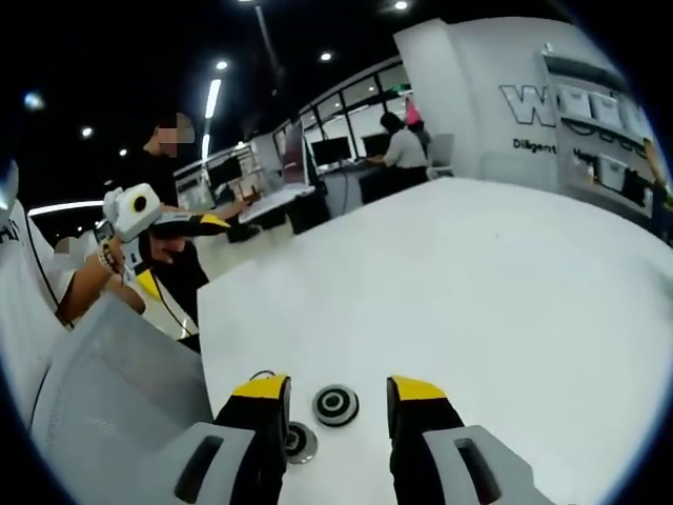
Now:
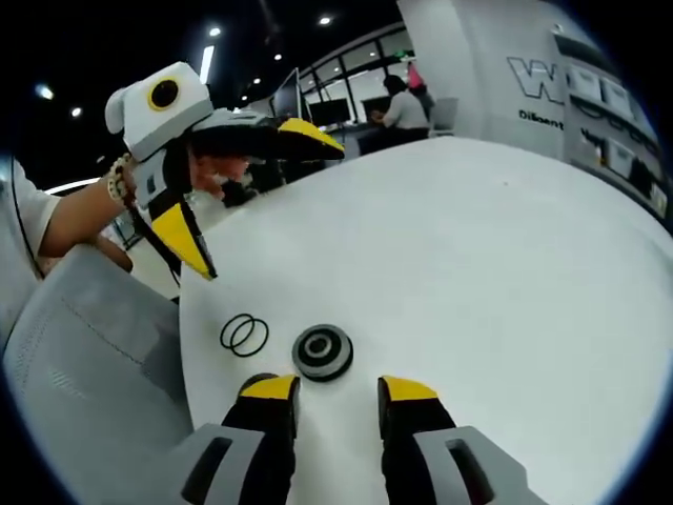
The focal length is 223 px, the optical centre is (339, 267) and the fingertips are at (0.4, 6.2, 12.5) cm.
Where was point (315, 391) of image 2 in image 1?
[330, 435]
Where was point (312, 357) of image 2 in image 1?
[328, 410]
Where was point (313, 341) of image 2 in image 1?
[329, 398]
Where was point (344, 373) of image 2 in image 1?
[352, 419]
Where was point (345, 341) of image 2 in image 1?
[353, 397]
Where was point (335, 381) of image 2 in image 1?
[347, 425]
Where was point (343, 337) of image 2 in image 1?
[351, 394]
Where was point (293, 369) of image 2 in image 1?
[313, 417]
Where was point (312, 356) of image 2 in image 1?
[328, 409]
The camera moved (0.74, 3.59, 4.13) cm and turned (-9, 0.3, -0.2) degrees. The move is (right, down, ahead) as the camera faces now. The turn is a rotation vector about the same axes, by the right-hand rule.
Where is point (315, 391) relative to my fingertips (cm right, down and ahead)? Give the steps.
In image 1: (330, 435)
Lens distortion: large, but it mostly cancels out here
With the camera's turn undone = (330, 435) rotated by (9, -0.3, 0.2) degrees = (329, 386)
Parallax in x = 329 - 315 = 14 px
Pixels from centre = 329 - 339 = -10 px
Depth = (focal length * move right - pixels from centre * move ahead) / parallax = (223 * 0.74 - (-10) * 4.13) / 14 = (165.02 - (-41.3)) / 14 = 206.32 / 14 = 14.7 cm
Right of the camera ≈ -1.7 cm
Down from the camera ≈ 9.3 cm
Offset = (right, down, depth) - fingertips = (-1.7, 9.3, 14.7) - (0.4, 6.2, 12.5) = (-2.1, 3.1, 2.2) cm
Between the fingers? no
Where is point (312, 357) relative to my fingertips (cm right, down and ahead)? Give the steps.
In image 1: (328, 410)
Lens distortion: large, but it mostly cancels out here
With the camera's turn undone = (328, 410) rotated by (9, -0.3, 0.2) degrees = (327, 365)
Parallax in x = 327 - 312 = 15 px
Pixels from centre = 327 - 339 = -12 px
Depth = (focal length * move right - pixels from centre * move ahead) / parallax = (223 * 0.74 - (-12) * 4.13) / 15 = (165.02 - (-49.56)) / 15 = 214.58 / 15 = 14.3 cm
Right of the camera ≈ -1.8 cm
Down from the camera ≈ 6.2 cm
Offset = (right, down, depth) - fingertips = (-1.8, 6.2, 14.3) - (0.4, 6.2, 12.5) = (-2.2, 0.0, 1.8) cm
Between the fingers? no
